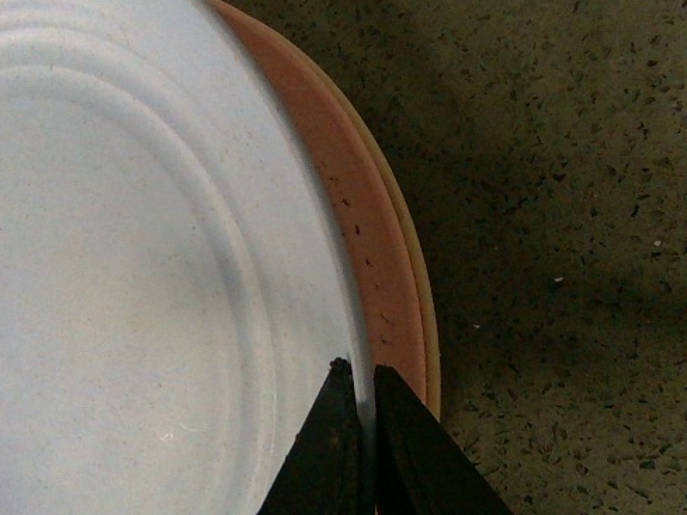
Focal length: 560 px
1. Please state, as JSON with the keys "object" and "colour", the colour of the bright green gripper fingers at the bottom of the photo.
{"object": "gripper fingers", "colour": "black, not bright green"}
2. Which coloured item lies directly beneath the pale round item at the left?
An orange-pink round item lies directly beneath the pale one.
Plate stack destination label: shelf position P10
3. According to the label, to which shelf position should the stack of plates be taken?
The stack of plates should be taken to shelf position P10.
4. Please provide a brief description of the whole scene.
Round, plate-like items are stacked on a dark, speckled surface, with a pale one on top and orange-pink and yellowish ones showing beneath it. Two black gripper fingers are positioned at the edge of the top item, near the bottom of the view.
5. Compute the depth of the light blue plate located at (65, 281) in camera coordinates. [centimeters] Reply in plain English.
Measured from the camera, the light blue plate located at (65, 281) is 13.6 centimeters away.
